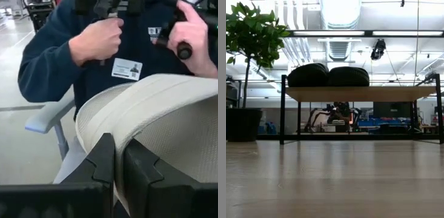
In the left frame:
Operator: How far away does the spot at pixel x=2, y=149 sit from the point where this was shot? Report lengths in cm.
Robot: It's roughly 162.6 centimeters from the lens.
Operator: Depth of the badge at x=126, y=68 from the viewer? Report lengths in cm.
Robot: Estimated at 65.0 centimeters.
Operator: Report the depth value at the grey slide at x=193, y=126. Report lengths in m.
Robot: I'd say 0.143 meters.
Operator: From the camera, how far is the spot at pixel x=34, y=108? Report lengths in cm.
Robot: Its depth is about 213.0 centimeters.
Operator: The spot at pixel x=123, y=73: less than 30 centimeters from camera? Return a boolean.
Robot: false
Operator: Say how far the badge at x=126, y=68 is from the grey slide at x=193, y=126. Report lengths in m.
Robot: 0.528 meters
